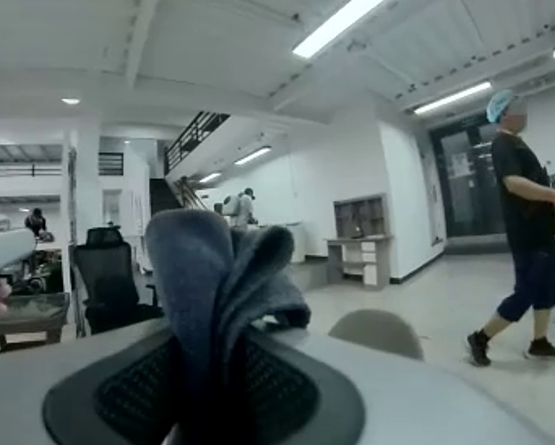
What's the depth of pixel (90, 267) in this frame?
1.48 m.
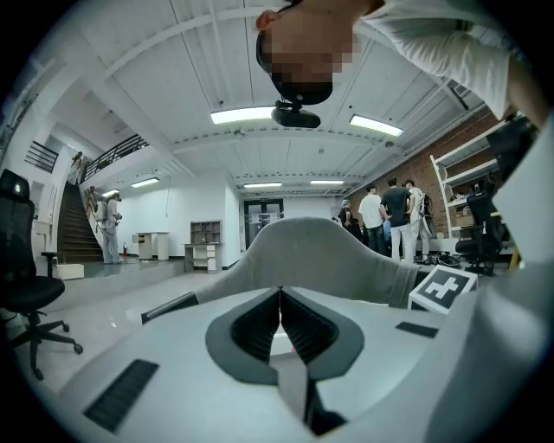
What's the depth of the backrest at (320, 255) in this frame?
0.37 m.
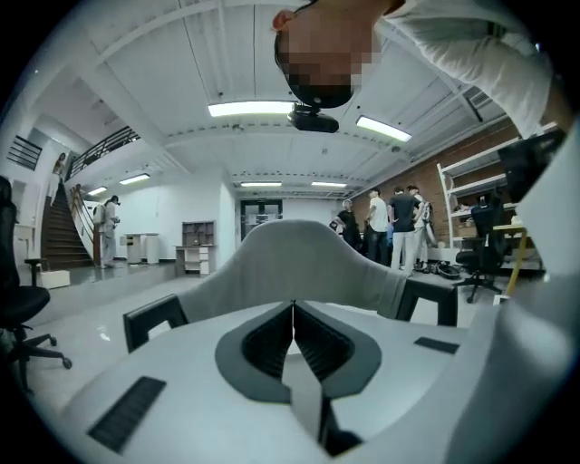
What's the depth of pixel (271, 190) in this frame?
4.44 m.
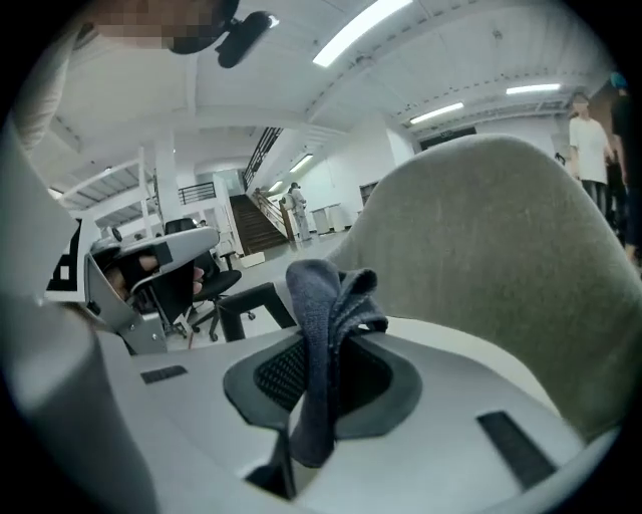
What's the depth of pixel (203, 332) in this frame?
1.08 m.
